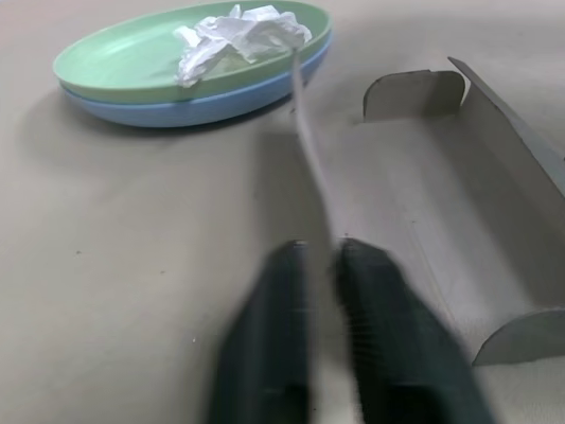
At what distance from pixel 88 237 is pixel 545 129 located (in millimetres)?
234

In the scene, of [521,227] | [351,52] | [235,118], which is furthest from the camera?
[351,52]

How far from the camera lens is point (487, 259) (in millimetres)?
155

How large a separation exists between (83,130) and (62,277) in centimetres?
13.3

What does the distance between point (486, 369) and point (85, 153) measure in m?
0.234

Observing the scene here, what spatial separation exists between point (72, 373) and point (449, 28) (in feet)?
1.154

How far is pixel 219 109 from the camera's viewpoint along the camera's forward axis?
0.776 ft

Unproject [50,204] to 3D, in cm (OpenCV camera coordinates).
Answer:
(-12.0, -0.4, 21.3)

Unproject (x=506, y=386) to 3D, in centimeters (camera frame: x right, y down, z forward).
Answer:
(6.5, 5.1, 11.8)

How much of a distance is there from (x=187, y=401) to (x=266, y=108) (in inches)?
7.36

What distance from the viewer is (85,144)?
25.6 cm

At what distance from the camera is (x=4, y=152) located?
0.262m

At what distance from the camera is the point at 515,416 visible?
0.367ft

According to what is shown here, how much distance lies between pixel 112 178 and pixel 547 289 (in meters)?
0.206

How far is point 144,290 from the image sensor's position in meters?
0.162

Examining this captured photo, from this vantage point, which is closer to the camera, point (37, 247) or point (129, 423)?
point (129, 423)

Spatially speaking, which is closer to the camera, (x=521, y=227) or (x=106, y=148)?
(x=521, y=227)

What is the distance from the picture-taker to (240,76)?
0.744 feet

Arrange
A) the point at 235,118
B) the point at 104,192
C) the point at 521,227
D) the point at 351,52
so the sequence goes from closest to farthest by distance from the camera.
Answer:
1. the point at 521,227
2. the point at 104,192
3. the point at 235,118
4. the point at 351,52

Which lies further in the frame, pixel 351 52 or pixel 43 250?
pixel 351 52

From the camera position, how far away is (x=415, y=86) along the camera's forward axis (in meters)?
0.222

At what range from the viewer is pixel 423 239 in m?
0.166

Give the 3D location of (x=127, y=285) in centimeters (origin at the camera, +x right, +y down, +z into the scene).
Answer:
(-6.2, 2.9, 16.5)
